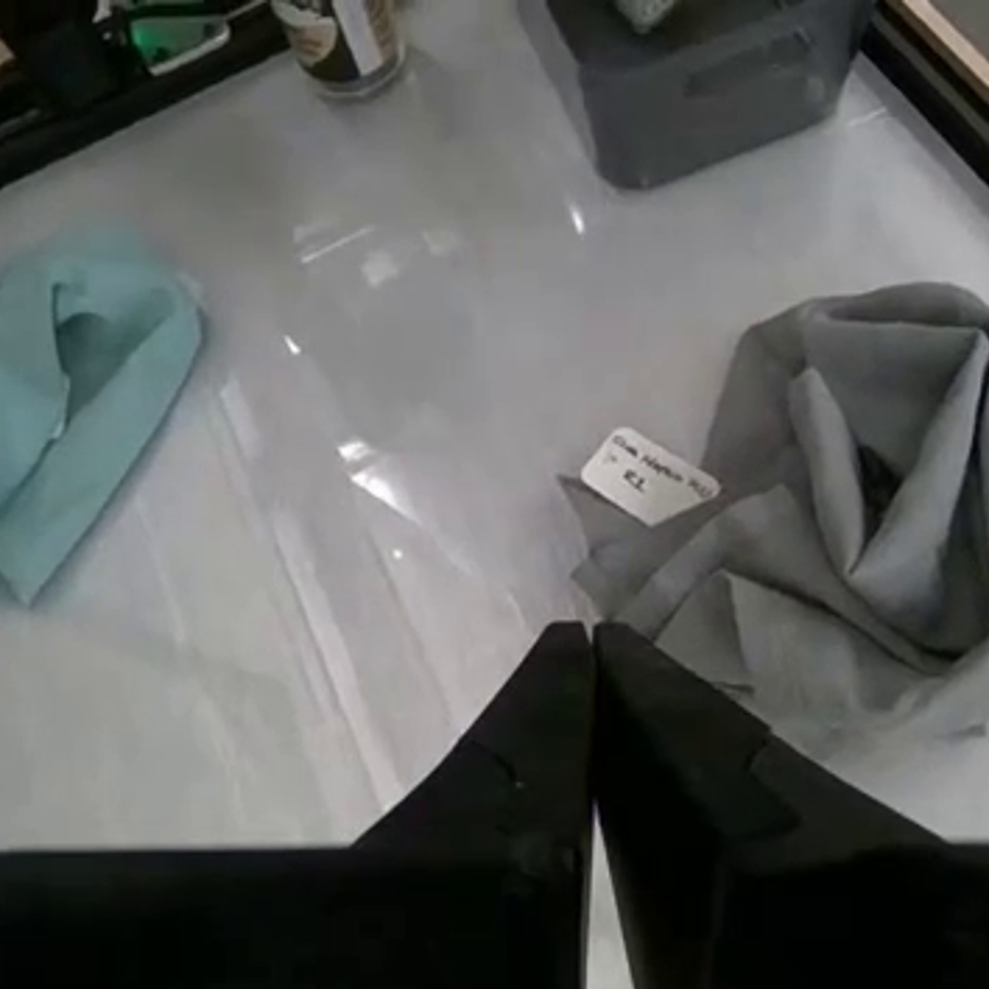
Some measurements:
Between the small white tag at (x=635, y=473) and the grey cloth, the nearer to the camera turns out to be the grey cloth.
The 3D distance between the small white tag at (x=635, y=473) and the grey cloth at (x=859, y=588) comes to 4 inches.
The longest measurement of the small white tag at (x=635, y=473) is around 2 inches.
